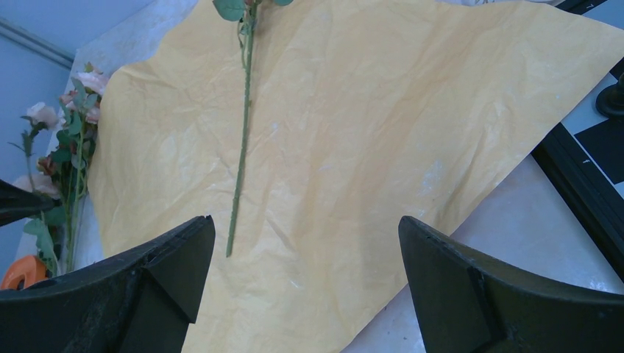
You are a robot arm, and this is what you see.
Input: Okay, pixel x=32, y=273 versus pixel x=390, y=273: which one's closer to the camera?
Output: pixel x=390, y=273
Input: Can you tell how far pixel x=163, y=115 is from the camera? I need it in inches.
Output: 18.5 inches
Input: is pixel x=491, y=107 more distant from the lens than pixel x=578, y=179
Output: yes
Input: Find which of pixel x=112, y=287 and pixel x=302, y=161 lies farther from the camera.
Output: pixel x=302, y=161
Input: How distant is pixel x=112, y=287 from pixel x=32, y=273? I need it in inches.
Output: 24.1 inches
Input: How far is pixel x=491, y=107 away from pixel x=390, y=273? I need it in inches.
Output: 5.4 inches
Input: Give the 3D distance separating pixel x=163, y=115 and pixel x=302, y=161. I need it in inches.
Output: 10.3 inches
